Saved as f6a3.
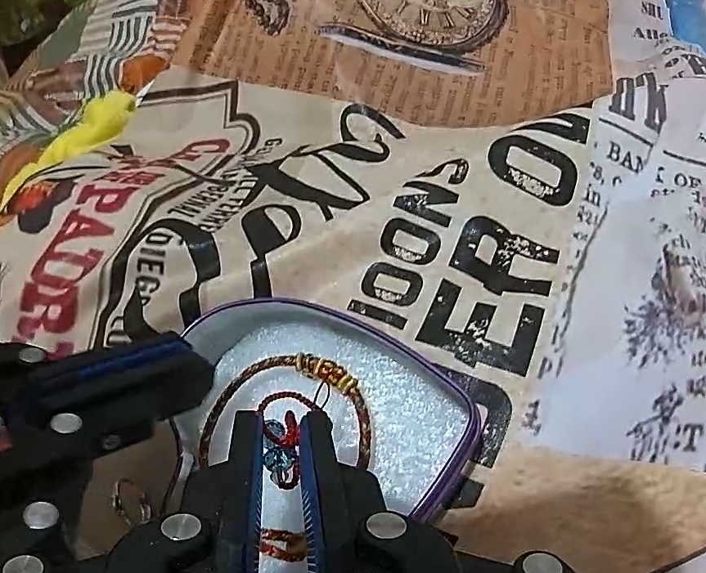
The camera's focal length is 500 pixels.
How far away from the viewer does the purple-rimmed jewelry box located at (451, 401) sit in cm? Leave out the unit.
13.7
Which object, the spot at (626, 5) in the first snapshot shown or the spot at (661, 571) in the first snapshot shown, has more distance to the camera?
spot at (626, 5) in the first snapshot shown
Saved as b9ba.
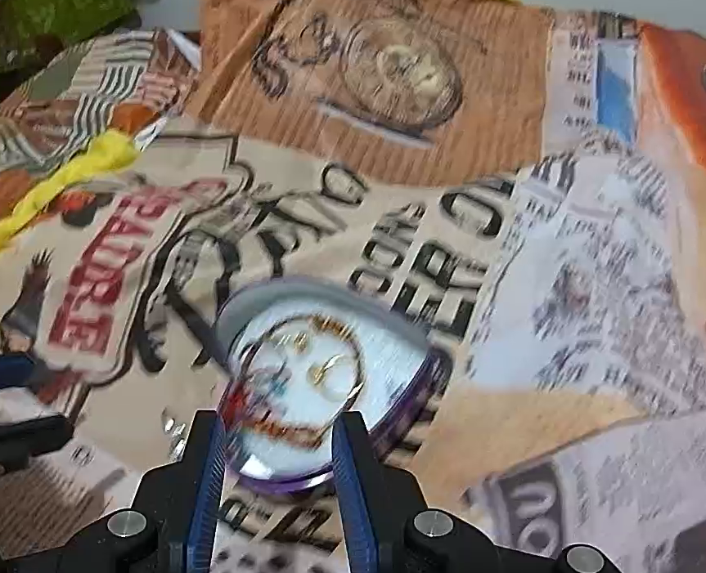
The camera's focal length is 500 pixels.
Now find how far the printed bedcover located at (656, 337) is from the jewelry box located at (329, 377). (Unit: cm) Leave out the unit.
18.0
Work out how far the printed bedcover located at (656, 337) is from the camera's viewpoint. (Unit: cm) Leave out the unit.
24.1
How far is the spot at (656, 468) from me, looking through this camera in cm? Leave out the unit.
17.8
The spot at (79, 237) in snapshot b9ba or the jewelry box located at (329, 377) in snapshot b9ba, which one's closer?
jewelry box located at (329, 377) in snapshot b9ba
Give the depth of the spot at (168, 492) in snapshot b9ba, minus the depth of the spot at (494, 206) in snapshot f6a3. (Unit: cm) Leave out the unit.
-11.4
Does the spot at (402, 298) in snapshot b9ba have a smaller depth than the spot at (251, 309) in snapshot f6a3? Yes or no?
no
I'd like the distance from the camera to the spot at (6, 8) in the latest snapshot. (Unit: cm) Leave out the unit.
104.2
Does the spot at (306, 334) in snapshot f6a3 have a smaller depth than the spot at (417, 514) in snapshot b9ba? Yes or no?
no
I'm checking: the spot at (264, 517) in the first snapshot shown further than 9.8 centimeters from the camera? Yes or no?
yes
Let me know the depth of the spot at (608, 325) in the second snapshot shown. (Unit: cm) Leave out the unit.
23.2
